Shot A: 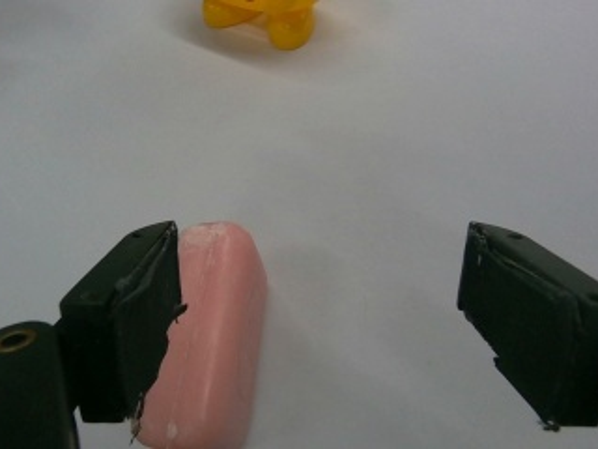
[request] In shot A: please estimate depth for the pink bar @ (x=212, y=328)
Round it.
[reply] 5in.
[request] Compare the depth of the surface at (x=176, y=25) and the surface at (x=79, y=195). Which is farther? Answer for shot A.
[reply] The surface at (x=176, y=25).
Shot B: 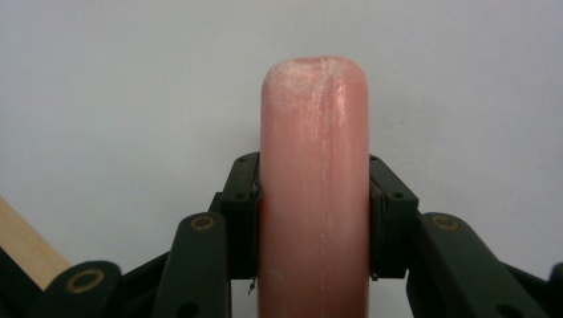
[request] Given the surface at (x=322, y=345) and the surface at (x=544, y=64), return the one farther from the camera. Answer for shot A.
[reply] The surface at (x=544, y=64).
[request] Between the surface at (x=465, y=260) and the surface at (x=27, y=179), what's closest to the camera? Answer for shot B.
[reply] The surface at (x=465, y=260).
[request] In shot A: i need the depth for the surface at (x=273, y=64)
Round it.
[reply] 11in.
